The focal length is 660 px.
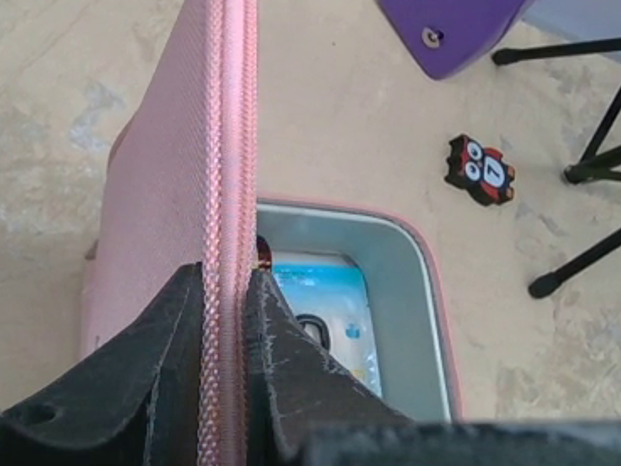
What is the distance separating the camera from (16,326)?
39.1 cm

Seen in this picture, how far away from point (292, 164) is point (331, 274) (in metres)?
0.096

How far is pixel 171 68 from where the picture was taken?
173mm

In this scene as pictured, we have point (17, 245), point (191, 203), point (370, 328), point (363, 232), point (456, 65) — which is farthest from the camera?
point (456, 65)

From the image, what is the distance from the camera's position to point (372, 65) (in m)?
0.620

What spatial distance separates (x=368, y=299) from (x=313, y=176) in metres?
0.110

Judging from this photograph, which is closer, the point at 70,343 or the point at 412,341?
the point at 70,343

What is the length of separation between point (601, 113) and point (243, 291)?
776 millimetres

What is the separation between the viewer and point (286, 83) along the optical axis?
0.557m

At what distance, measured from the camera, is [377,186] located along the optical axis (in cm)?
57.7

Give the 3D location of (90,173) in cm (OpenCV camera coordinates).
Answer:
(-15.2, -4.1, 44.2)

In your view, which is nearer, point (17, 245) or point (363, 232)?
point (17, 245)

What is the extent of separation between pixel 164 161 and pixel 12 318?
27.0cm

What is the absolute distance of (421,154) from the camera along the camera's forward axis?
618 millimetres

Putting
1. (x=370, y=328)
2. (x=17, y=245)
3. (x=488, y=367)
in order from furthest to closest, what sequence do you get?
(x=488, y=367) > (x=370, y=328) > (x=17, y=245)

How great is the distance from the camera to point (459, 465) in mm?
34

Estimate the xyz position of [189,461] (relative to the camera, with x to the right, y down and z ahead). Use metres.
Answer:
(-0.020, 0.037, 0.109)

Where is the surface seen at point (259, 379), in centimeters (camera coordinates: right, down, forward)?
(-0.7, 1.9, 8.8)

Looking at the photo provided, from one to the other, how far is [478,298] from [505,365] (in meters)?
0.061

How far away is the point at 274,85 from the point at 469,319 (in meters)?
0.263

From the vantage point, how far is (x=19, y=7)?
44.8cm

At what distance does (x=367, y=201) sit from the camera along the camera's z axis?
22.28 inches

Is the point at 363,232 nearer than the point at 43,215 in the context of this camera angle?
No
